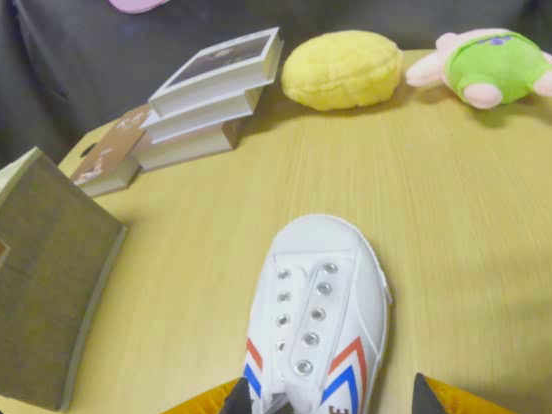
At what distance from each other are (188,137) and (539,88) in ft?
1.46

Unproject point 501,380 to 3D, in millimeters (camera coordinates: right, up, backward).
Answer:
(138, -120, -140)

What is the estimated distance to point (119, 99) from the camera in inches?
35.50

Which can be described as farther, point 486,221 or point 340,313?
point 486,221

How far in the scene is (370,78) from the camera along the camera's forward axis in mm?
367

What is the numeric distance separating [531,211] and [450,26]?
0.62m

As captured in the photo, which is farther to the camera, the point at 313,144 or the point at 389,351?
the point at 313,144

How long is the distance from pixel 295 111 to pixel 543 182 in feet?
1.12

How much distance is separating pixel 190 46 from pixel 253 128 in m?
0.51

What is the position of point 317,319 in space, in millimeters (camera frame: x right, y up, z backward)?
(23, -73, -176)

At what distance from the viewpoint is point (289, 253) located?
0.22 metres

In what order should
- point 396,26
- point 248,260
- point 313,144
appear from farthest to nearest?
1. point 396,26
2. point 313,144
3. point 248,260

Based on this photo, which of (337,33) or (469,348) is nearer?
(469,348)

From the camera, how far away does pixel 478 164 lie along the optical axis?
27.7 cm

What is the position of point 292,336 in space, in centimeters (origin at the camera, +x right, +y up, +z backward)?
(0.8, -8.4, -17.2)

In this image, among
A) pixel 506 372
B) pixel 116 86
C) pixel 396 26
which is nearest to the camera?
pixel 506 372

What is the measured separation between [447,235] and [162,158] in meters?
0.40

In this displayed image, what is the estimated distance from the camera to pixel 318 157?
363mm

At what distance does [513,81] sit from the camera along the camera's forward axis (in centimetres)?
28.2

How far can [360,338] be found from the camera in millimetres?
164

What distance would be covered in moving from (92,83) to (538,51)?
3.627 feet

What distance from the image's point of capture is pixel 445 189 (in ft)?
0.88

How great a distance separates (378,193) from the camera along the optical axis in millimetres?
293
